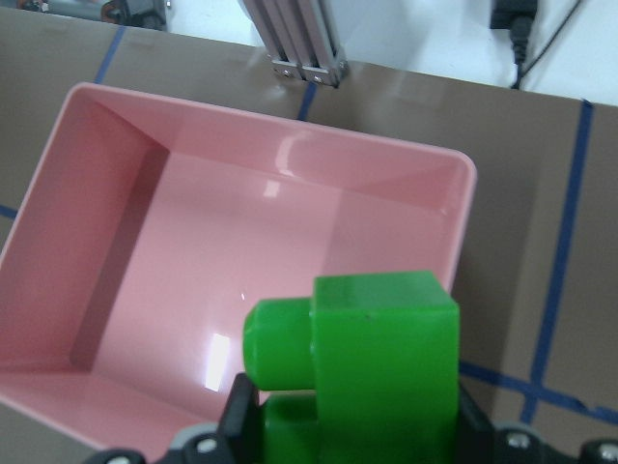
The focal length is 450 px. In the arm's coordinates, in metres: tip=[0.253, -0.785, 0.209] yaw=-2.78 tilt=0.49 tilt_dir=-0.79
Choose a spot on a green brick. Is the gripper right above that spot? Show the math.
Green brick: at (377, 367)
Spot straight below the gripper: (384, 389)
Error right in the image ≈ 0.016 m
Error up in the image ≈ 0.007 m
Image right, in the arm's axes = (cos(yaw), sin(yaw)) = (cos(-2.78), sin(-2.78)) = (-0.935, -0.354)
Image up, in the arm's axes = (-sin(yaw), cos(yaw)) = (0.354, -0.935)
Move = error right × image right + error up × image up = 0.016 × (-0.935, -0.354) + 0.007 × (0.354, -0.935) = (-0.012, -0.012) m
Goal = tip + move = (0.253, -0.785) + (-0.012, -0.012) = (0.241, -0.797) m
Length of the move = √((-0.012)² + (-0.012)²) = 0.017 m
Lined up (within 0.02 m)? 0.017 < 0.02, so yes
